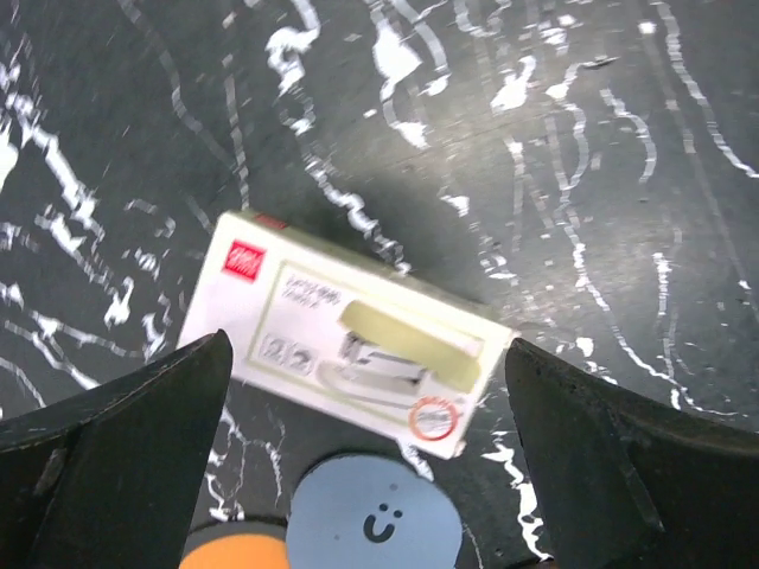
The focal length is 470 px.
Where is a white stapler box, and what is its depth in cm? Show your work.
Location: (344, 338)
Opposite edges: (200, 276), (482, 392)
Span in the image = sqrt((482 - 200)^2 + (392 - 276)^2) = 305 px
True span: about 10.9 cm
Distance = focal length * true span / span in the image = 470 * 10.9 / 305 = 16.8 cm
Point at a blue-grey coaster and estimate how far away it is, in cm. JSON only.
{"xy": [374, 522], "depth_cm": 21.8}
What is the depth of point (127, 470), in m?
0.088
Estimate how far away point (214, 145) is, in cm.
19.0
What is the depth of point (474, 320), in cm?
16.6
